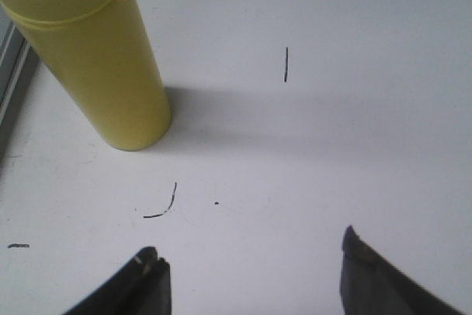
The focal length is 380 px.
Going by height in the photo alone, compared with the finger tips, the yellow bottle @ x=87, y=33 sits higher.
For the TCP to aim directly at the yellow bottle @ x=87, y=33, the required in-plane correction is 8.3 cm left and 6.6 cm up.
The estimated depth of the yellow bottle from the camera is 19.3 cm.
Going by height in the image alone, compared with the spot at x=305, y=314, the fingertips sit higher.
